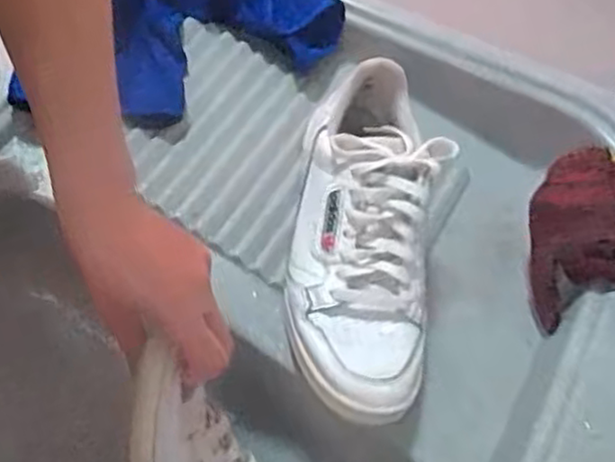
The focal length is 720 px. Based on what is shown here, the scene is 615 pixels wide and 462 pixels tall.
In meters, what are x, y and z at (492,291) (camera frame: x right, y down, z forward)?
(0.146, 0.048, 0.616)

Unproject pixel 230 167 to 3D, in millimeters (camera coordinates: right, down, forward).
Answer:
(-66, -54, 600)

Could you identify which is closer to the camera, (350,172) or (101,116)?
(101,116)

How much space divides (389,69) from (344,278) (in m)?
0.17

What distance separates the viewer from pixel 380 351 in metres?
0.50

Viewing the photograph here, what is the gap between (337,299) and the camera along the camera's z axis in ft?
1.66

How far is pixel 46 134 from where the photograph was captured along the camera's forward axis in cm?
41.0

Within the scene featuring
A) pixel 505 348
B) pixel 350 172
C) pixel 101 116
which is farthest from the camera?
pixel 505 348

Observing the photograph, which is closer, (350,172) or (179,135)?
(350,172)

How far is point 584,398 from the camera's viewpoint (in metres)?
0.48

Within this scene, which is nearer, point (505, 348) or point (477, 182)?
point (505, 348)

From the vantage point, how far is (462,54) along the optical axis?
646 mm

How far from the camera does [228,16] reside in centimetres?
66.4

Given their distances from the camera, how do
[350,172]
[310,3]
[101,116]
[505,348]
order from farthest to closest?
1. [310,3]
2. [505,348]
3. [350,172]
4. [101,116]

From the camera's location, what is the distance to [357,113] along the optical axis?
592 millimetres

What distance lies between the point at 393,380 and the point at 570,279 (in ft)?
0.53

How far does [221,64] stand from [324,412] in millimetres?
316

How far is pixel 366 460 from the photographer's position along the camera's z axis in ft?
1.88

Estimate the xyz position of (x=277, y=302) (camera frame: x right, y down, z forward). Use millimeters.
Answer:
(-25, 54, 554)

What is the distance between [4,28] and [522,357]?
0.44m

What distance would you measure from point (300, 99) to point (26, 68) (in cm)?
29.1

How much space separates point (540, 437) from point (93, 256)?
0.30 meters

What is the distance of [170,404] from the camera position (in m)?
0.44
